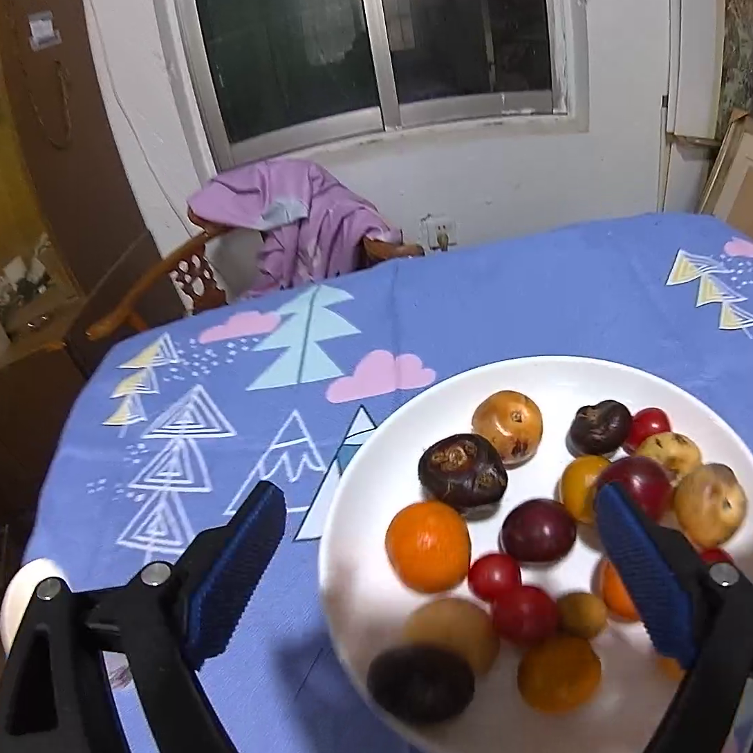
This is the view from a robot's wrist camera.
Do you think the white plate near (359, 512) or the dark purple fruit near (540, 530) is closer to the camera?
The dark purple fruit
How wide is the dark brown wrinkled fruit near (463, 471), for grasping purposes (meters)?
0.044 m
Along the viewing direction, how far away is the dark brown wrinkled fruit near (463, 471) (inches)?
8.4 in
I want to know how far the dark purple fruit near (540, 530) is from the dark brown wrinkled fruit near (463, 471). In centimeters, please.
4.9 cm
